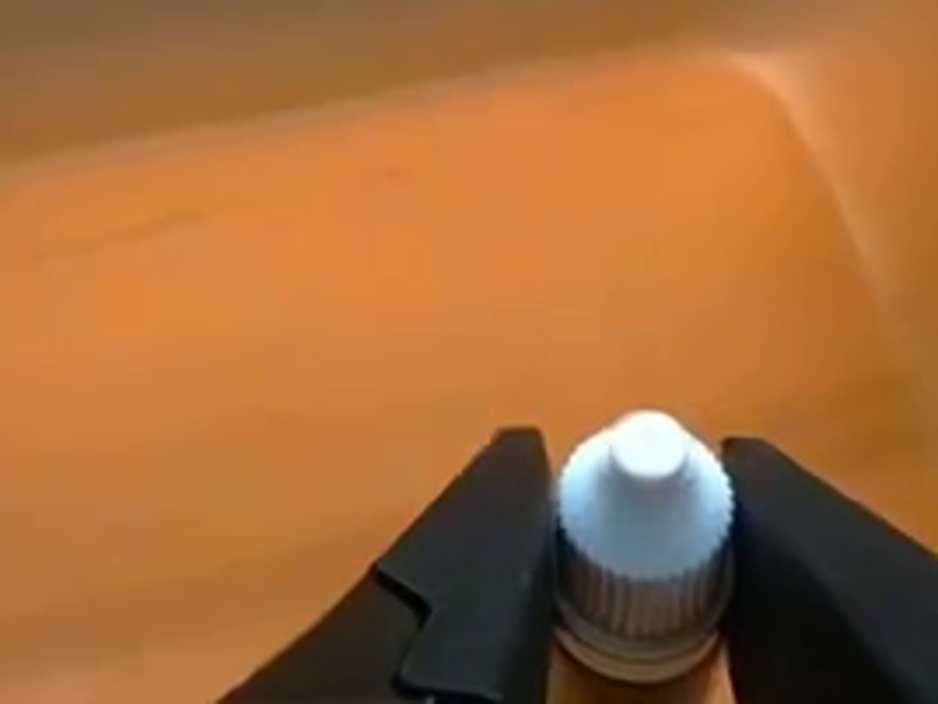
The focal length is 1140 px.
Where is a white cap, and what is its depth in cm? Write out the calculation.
Pixel: (642, 576)
Endpoints: (645, 415), (645, 681)
Size in the image = 681 − 415 = 266 px
True size ≈ 2.2 cm
Distance = focal length × true size ÷ size in the image = 1140 × 2.2 ÷ 266 = 9.4 cm
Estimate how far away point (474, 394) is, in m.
0.152
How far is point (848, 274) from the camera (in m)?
0.164
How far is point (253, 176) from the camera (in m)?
0.167
